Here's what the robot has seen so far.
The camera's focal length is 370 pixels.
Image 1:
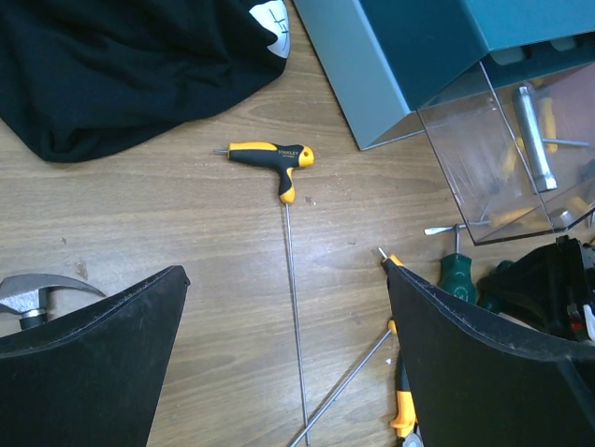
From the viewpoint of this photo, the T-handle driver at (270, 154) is 32.2 centimetres away.
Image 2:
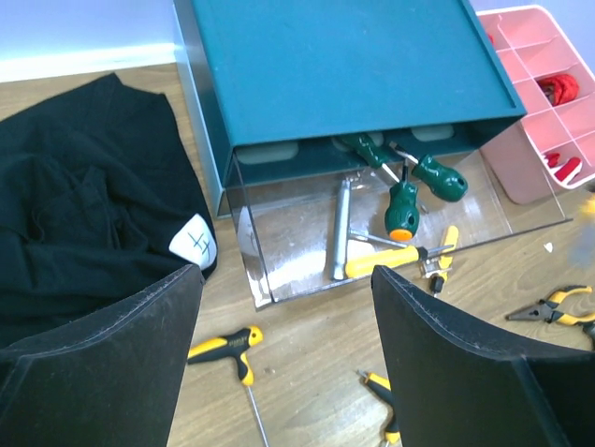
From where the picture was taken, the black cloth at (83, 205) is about 32.8 centimetres away.
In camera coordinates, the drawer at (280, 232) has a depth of 36.1 centimetres.
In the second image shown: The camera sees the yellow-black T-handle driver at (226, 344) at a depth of 36.4 centimetres.
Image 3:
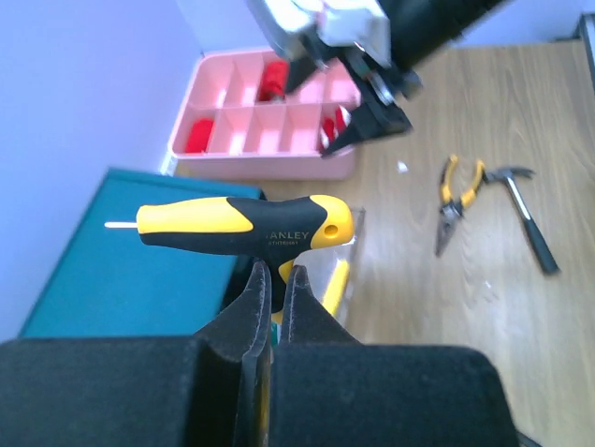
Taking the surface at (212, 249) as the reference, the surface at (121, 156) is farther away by 47.2 centimetres.
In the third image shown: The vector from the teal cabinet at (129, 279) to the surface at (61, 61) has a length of 31.7 centimetres.
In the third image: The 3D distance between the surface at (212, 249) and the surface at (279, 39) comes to 10.8 centimetres.
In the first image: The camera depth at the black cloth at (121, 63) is 27.0 centimetres.
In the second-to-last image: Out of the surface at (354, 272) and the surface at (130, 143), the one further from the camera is the surface at (130, 143).
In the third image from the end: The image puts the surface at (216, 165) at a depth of 31.8 centimetres.
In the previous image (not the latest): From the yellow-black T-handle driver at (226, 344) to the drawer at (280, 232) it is 12.3 centimetres.
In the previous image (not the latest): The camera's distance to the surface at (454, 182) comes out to 38.5 centimetres.
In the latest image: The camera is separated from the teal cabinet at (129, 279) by 41.8 centimetres.
